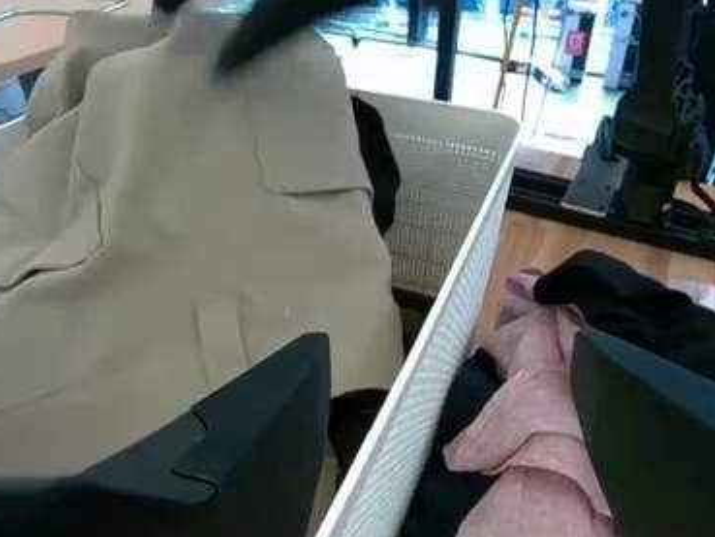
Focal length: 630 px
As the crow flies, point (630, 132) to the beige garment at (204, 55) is 48.4cm.
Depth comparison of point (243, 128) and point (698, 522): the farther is point (243, 128).
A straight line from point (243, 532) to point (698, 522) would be 5.0cm long.
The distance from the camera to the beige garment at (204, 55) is 30.5cm.
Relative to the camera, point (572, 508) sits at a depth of 32.3cm.
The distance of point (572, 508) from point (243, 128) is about 25.7cm.
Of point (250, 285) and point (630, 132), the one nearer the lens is point (250, 285).
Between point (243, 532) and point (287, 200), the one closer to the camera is point (243, 532).
